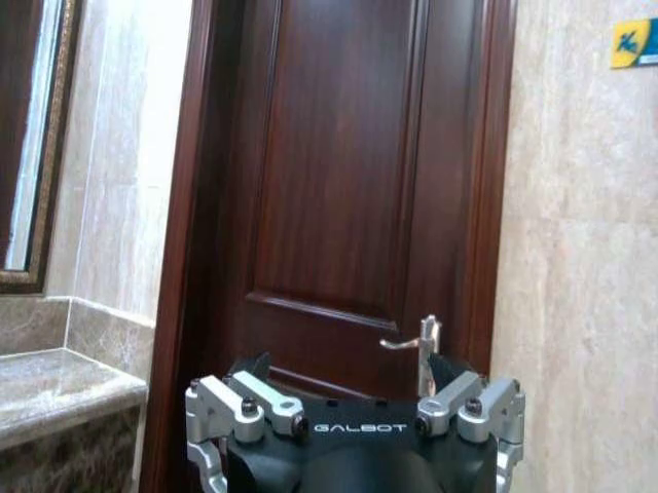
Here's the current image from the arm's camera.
Between the surface at (332, 305) and the surface at (109, 242), the one more in the foreground is the surface at (332, 305).
The camera is separated from the surface at (377, 27) by 85 centimeters.
The surface at (191, 85) appears at a camera distance of 91 centimeters.
